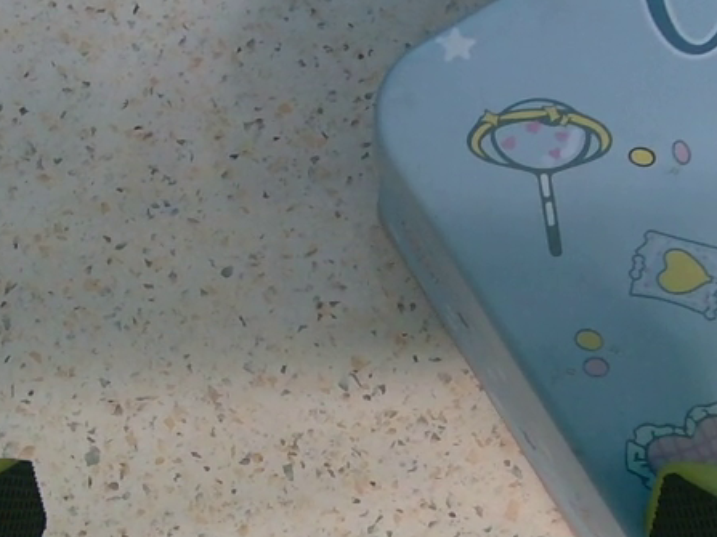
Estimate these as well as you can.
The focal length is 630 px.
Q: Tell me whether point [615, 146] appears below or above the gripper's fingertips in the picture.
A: Above
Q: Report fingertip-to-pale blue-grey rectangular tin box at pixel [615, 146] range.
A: Approximately 69 mm
